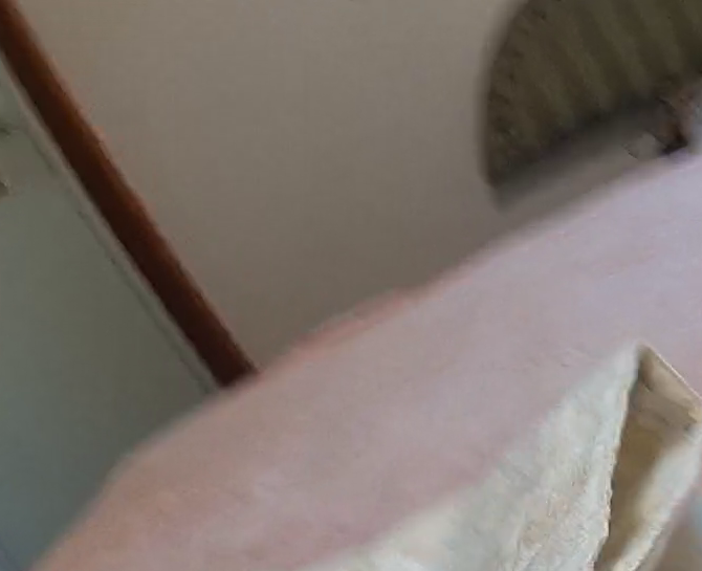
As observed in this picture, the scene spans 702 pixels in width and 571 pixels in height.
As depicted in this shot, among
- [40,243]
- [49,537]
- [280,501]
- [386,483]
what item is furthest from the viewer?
[40,243]

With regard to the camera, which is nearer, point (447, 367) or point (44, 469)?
point (447, 367)

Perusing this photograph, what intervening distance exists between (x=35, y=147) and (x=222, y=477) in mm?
1280

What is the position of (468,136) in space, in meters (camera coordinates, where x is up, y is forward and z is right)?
(0.295, 1.515, 0.219)

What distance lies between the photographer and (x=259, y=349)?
1.836 m

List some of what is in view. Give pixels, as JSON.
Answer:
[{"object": "pants", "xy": [601, 512]}]

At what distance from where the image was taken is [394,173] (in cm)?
159.0

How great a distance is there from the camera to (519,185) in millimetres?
1512

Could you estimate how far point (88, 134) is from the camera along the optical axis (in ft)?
5.793

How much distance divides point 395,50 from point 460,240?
16.15 inches

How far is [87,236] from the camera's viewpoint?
1.709m

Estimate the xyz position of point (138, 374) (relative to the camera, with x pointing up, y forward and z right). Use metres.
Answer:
(-0.172, 1.638, -0.457)

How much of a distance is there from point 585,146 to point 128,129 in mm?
1000

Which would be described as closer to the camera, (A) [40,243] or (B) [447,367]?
(B) [447,367]

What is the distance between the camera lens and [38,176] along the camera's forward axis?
1667 mm

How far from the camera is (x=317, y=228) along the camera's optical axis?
1.682 meters

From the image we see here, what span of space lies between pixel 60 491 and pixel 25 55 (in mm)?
1041

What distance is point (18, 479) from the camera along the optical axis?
4.093ft
